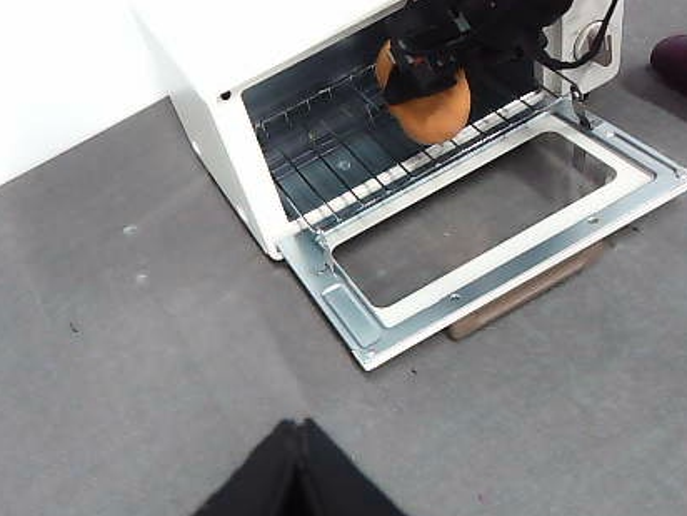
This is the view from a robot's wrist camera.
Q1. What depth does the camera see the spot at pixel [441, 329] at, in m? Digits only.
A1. 0.546

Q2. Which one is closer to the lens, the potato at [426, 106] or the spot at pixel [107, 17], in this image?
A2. potato at [426, 106]

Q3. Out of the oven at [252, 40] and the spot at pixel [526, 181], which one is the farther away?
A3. spot at pixel [526, 181]

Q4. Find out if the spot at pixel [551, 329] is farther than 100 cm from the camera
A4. No.

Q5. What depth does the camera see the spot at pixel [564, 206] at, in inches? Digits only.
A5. 25.9

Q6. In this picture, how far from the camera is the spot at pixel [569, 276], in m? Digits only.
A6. 0.606

